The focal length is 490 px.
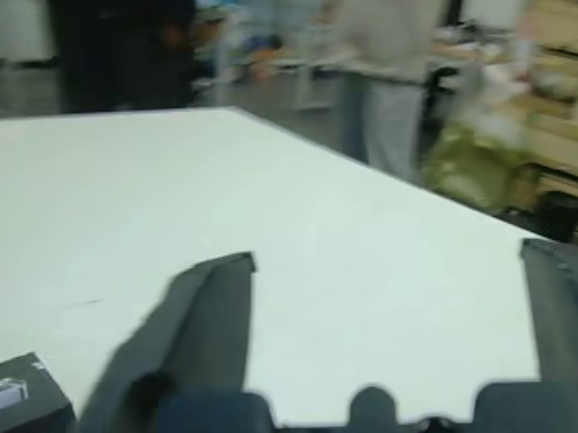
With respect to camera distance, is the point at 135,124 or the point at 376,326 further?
the point at 135,124

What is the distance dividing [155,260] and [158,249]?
0.070 ft

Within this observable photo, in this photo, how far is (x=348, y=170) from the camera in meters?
0.746

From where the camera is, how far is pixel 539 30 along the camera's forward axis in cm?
257.5

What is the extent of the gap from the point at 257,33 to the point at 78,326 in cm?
440.6

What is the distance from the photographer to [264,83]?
399.3 cm

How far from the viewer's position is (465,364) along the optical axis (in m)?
0.341

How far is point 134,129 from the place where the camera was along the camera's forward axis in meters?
0.756

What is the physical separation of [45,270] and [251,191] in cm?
25.5

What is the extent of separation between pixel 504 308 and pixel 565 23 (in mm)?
2643

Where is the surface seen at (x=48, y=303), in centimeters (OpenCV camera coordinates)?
(-16.2, 6.2, 36.8)

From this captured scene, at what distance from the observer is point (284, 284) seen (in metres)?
0.426

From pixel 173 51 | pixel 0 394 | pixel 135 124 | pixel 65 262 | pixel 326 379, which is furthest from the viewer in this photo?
pixel 173 51

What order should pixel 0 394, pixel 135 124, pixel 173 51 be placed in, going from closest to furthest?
pixel 0 394 → pixel 135 124 → pixel 173 51

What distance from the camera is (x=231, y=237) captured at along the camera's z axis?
490mm

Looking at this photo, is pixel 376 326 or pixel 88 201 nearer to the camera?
pixel 376 326

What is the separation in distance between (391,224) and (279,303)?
229mm

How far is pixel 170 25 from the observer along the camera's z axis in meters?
1.492

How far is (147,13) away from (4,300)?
124.5 cm

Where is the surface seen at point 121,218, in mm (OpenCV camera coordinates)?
(-153, 4, 499)

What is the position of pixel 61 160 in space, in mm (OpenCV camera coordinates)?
(-245, -58, 610)

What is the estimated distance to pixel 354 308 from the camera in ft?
1.307

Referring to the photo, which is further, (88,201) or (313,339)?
(88,201)
